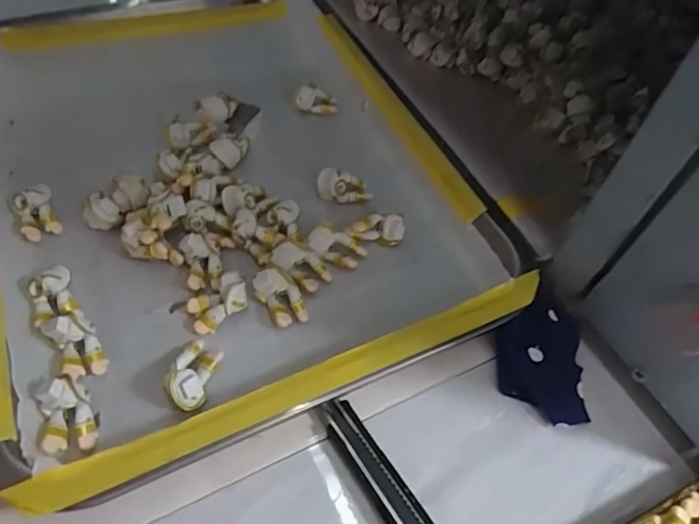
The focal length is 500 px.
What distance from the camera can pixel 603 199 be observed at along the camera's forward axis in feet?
0.72

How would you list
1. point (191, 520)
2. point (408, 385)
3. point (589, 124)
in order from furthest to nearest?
1. point (589, 124)
2. point (408, 385)
3. point (191, 520)

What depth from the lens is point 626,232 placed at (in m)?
0.21

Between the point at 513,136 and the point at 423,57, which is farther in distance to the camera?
the point at 423,57

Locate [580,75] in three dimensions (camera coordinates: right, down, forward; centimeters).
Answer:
(15.2, -12.3, 33.1)

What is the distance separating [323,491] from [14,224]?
0.676ft

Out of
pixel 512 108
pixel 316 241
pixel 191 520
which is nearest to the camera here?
pixel 191 520

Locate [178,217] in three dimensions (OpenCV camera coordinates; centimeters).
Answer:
(-8.9, -2.3, 26.2)

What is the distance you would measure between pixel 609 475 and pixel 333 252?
6.45 inches

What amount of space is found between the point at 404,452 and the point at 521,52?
28.1cm

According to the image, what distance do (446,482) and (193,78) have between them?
311 mm

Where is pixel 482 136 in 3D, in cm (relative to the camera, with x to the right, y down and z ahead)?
(8.6, -8.1, 32.5)

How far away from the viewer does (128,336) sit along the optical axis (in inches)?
9.44

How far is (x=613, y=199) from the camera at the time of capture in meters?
0.21

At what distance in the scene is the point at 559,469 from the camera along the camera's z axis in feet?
0.72

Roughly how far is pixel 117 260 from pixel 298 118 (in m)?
0.15

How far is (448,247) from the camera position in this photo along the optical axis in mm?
281

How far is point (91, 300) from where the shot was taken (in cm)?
24.9

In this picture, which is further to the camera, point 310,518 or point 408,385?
point 408,385

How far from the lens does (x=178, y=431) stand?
198 millimetres

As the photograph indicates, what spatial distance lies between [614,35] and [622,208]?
217mm

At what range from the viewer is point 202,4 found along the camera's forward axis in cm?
39.4

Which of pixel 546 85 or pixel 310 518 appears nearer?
pixel 310 518
